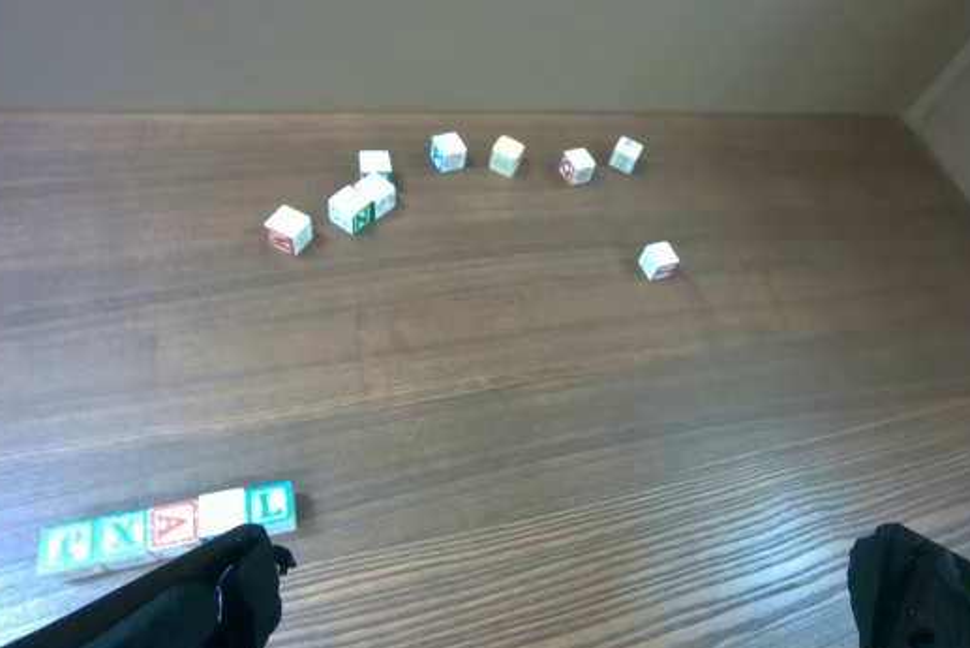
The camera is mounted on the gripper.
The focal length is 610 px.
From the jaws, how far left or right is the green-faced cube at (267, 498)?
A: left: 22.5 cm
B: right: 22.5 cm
A
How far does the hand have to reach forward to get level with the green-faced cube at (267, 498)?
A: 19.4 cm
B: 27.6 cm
B
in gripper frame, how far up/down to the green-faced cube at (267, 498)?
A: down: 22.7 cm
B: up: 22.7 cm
A
